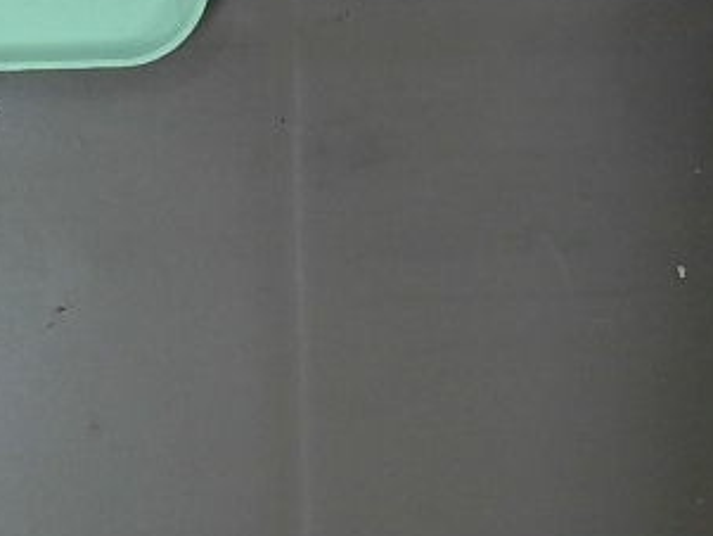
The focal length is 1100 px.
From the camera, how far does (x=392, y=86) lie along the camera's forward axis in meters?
0.436

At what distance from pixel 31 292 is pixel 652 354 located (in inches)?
10.20

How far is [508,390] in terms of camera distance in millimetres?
472

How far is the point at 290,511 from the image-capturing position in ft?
1.553

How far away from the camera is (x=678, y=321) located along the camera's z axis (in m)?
0.473

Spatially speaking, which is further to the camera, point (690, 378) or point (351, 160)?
point (690, 378)

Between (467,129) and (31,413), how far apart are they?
213 millimetres

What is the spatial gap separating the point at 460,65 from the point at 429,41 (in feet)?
0.051

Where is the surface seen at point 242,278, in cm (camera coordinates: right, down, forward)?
(-4.6, 0.4, 44.7)

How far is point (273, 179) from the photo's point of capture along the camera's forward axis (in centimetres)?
43.9

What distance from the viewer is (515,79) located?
1.446 ft

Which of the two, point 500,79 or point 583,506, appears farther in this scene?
point 583,506

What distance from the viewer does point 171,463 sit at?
1.516 feet

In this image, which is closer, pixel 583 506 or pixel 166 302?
pixel 166 302

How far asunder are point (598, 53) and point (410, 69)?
0.244 feet

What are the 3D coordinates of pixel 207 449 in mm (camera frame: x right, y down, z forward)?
(-63, 76, 463)

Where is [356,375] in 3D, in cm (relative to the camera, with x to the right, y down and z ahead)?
(0.0, 4.5, 46.3)

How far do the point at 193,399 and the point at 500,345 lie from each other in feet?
0.427

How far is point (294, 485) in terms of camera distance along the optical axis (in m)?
0.471

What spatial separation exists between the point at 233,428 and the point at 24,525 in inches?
3.88

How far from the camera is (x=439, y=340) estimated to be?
1.520 feet
